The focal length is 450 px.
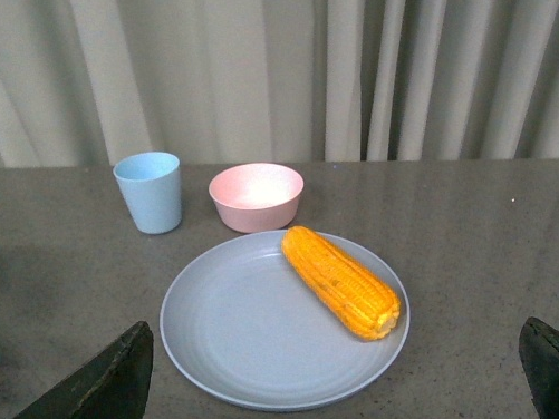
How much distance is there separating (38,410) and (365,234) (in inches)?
19.51

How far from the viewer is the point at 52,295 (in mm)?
466

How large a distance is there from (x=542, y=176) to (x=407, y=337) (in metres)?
0.433

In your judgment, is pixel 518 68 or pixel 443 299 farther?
pixel 518 68

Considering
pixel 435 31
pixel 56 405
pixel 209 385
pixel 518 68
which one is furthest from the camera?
pixel 518 68

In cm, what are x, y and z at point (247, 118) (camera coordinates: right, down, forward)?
(-4.9, -13.9, 69.5)

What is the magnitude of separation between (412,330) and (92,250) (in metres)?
0.377

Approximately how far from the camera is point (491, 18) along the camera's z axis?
0.625 meters

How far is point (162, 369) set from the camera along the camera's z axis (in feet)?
1.237

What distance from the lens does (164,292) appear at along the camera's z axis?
465 mm

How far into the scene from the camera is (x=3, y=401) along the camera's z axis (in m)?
0.355

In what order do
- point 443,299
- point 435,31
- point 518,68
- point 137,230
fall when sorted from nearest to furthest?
1. point 443,299
2. point 137,230
3. point 435,31
4. point 518,68

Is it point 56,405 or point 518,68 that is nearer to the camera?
point 56,405

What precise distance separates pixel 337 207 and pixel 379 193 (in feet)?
0.249

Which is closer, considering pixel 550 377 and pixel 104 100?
pixel 550 377

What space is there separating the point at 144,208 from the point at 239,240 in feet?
0.421

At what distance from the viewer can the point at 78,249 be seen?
0.540 meters

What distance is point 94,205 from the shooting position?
630 millimetres

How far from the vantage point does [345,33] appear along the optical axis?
0.619 metres

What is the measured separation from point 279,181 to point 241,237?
0.471 feet

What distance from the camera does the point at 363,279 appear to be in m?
0.396

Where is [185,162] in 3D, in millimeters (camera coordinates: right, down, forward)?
(-158, -80, 765)

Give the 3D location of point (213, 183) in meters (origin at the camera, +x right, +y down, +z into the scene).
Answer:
(-0.085, -0.034, 0.587)
